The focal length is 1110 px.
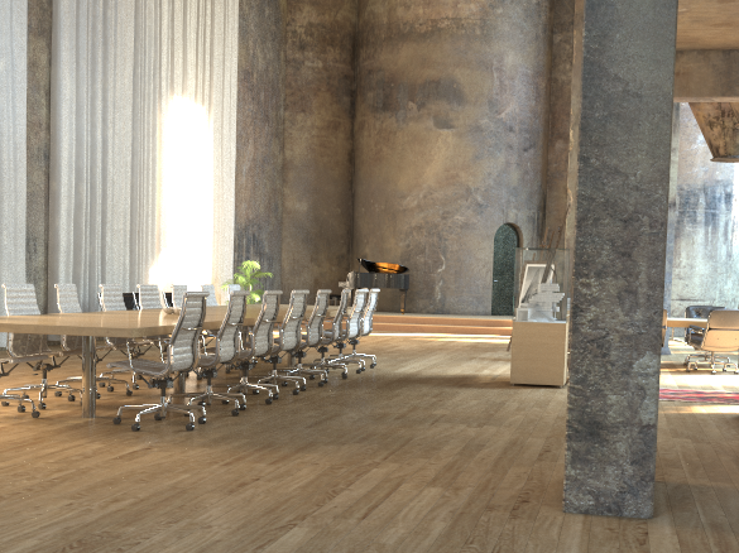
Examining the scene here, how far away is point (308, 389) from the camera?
11.3m

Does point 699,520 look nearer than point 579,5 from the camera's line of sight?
Yes

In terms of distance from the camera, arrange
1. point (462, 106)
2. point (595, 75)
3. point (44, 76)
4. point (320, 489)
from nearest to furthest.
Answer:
point (595, 75) → point (320, 489) → point (44, 76) → point (462, 106)

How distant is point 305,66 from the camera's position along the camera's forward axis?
2832 cm

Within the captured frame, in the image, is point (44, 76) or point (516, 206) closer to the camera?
point (44, 76)

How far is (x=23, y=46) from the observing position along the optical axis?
15749mm

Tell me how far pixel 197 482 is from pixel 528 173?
73.6ft

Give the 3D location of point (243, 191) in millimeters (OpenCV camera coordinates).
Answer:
(-2838, -1896, 25223)

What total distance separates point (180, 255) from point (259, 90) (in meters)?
6.35

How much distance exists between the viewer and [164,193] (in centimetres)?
2051

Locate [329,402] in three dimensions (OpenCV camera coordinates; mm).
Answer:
(-375, 1167, 10232)

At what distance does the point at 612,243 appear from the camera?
18.0 ft

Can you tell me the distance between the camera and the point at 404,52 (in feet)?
90.0

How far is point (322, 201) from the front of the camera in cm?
2860

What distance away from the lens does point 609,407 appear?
549cm

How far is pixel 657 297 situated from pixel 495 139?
2201 centimetres

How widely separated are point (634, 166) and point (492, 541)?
197cm

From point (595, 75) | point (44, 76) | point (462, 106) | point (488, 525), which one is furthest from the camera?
point (462, 106)

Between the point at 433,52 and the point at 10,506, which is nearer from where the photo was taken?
the point at 10,506

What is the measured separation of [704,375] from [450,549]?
10.7 metres

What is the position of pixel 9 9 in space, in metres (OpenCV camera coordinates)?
(-4.87, -3.59, 15.42)

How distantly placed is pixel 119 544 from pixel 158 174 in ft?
52.9

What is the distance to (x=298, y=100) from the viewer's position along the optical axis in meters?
28.3
